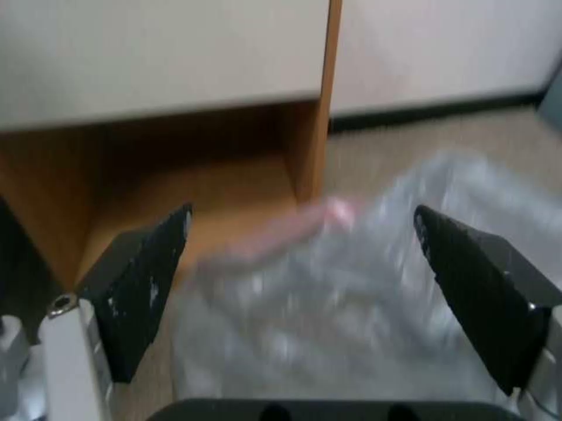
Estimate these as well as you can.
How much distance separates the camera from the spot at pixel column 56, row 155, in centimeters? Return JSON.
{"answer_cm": 43.7}
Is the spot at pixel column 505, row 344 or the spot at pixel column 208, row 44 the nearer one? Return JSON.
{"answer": "spot at pixel column 505, row 344"}
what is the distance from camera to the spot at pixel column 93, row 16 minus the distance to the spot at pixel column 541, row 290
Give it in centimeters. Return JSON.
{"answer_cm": 14.9}
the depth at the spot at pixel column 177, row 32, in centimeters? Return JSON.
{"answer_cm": 24.2}
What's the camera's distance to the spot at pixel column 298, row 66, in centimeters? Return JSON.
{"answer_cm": 28.7}
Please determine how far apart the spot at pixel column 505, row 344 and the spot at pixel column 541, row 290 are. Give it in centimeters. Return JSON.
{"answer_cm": 1.4}
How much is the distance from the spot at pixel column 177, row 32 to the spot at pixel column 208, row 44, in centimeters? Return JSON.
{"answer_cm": 2.7}
